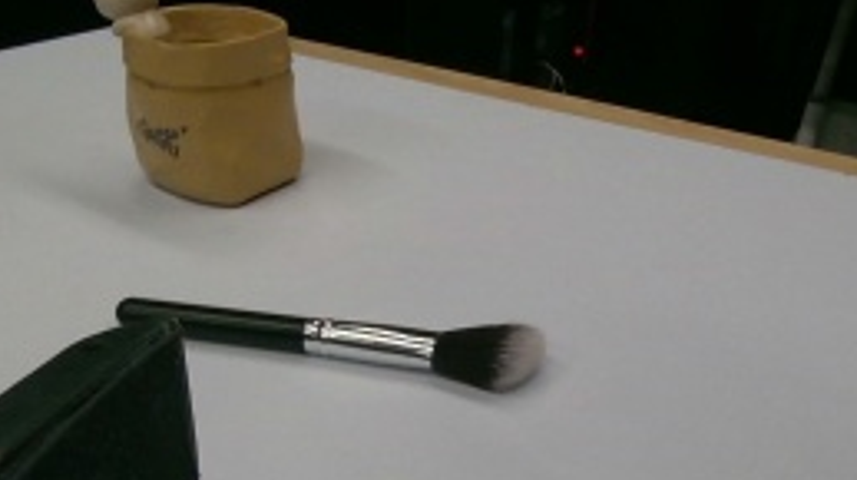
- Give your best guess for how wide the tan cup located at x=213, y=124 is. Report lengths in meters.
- About 0.075 meters, judging by the image.
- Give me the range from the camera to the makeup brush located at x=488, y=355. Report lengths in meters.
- Close to 0.230 meters.
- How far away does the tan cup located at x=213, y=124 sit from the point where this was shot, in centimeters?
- The tan cup located at x=213, y=124 sits about 32.2 centimeters away.
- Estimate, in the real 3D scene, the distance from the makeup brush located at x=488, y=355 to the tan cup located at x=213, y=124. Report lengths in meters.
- It comes to 0.182 meters.
